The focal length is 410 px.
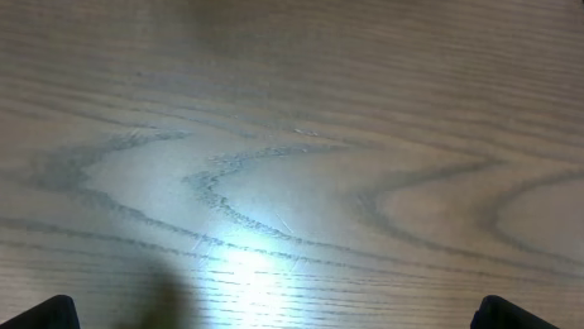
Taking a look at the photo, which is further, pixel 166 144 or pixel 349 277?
pixel 349 277

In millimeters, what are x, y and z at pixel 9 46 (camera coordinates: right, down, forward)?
(-163, -68, 228)

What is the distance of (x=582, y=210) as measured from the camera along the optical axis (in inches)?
12.63

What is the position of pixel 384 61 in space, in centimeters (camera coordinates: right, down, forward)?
(5.9, -6.5, 26.6)

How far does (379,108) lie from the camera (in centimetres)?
27.4

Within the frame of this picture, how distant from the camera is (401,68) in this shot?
270mm

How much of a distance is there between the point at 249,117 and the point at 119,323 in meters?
0.174

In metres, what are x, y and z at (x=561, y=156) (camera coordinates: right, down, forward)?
(0.195, -0.006, 0.306)

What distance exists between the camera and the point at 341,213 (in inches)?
11.36

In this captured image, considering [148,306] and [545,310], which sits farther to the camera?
[545,310]

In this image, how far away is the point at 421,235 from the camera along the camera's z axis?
0.303m

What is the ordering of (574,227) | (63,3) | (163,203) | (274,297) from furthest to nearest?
1. (574,227)
2. (274,297)
3. (163,203)
4. (63,3)

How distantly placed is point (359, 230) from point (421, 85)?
107 mm

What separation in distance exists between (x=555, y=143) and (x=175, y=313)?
0.299 metres

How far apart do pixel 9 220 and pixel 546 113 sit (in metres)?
0.369

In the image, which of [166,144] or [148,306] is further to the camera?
[148,306]

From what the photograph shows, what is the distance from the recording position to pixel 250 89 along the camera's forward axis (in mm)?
257

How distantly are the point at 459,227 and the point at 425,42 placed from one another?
5.33 inches

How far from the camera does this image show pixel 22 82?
234 millimetres

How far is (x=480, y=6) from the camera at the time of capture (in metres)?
0.268

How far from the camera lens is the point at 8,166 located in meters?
0.244

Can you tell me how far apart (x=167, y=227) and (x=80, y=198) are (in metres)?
0.058

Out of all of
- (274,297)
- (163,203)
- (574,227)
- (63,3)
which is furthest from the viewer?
(574,227)
